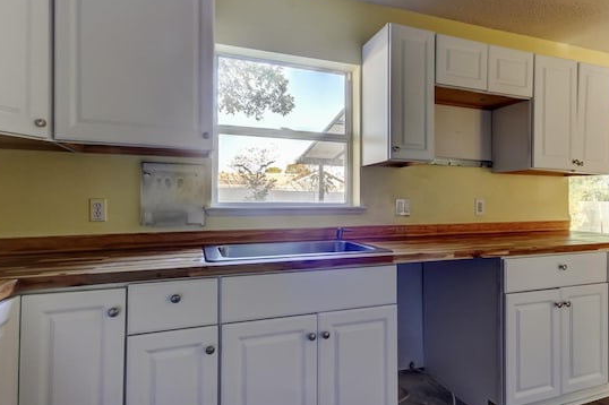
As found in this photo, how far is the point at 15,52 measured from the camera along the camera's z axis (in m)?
1.19

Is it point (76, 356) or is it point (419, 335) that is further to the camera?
point (419, 335)

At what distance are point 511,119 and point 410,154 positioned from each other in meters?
0.93

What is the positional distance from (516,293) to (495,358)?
0.35 metres

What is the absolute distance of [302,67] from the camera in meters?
2.08

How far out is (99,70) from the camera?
1364mm

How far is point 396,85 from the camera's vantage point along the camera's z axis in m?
1.82

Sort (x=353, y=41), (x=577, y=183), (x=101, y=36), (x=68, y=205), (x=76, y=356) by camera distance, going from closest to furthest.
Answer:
(x=76, y=356) < (x=101, y=36) < (x=68, y=205) < (x=353, y=41) < (x=577, y=183)

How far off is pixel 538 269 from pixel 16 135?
7.66 ft

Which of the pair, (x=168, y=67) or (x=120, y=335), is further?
(x=168, y=67)

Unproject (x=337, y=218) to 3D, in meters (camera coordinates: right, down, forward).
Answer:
(0.20, 0.10, 2.05)

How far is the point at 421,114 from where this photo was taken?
1868 mm

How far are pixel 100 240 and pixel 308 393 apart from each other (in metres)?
1.18

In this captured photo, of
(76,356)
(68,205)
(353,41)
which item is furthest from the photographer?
(353,41)

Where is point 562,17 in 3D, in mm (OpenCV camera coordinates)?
(1718, -1236, 2204)

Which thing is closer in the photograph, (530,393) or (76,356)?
(76,356)

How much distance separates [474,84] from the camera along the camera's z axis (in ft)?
6.45

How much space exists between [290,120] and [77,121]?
42.7 inches

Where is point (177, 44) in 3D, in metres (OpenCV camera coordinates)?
(-0.55, -0.68, 1.46)

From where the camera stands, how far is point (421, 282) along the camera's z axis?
7.47ft

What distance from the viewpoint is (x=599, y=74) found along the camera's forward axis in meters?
2.24

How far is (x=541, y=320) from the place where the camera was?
1.74 metres

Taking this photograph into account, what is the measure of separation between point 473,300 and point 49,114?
2.14 m
